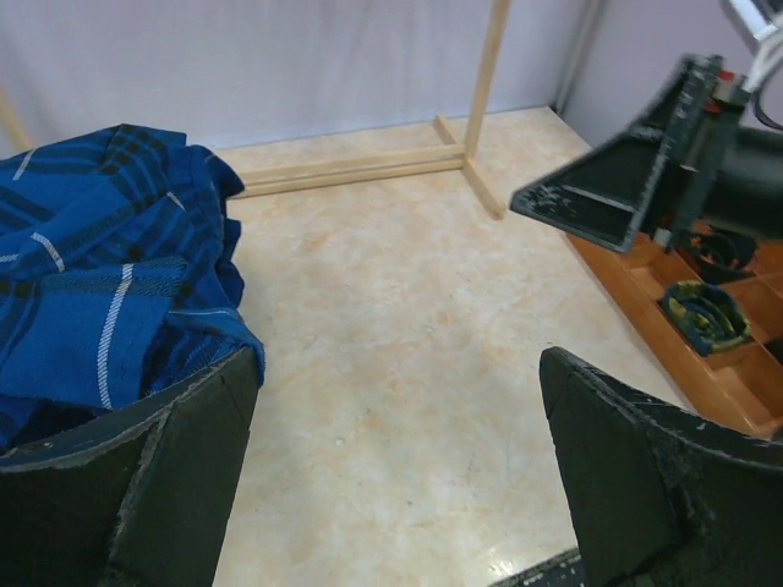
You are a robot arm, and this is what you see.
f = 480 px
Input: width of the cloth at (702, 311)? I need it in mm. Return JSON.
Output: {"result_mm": 91}
